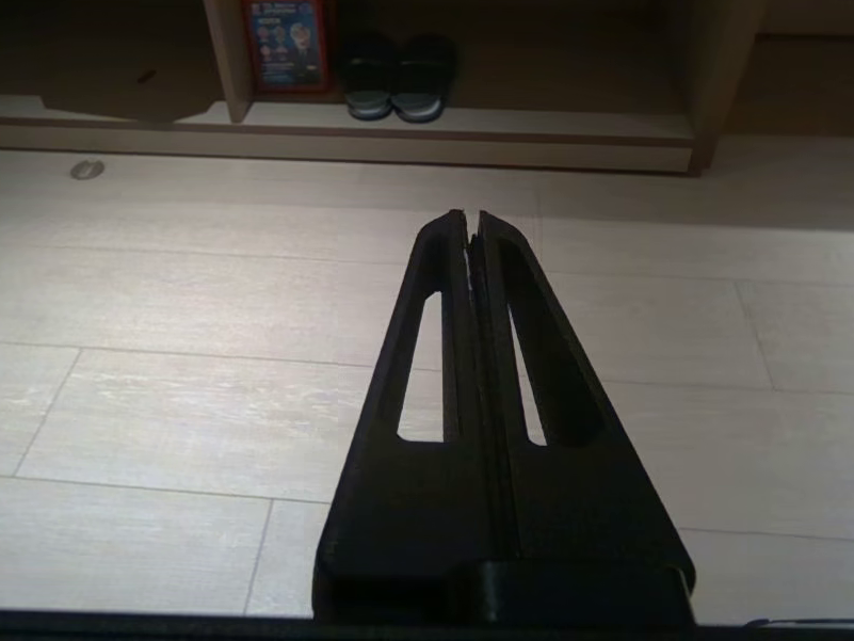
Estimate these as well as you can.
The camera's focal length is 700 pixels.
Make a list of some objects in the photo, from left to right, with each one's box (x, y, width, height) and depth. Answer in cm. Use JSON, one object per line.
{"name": "black shoe", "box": [341, 32, 58, 89], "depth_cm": 127.9}
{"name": "black shoe", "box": [391, 35, 66, 89], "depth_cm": 126.1}

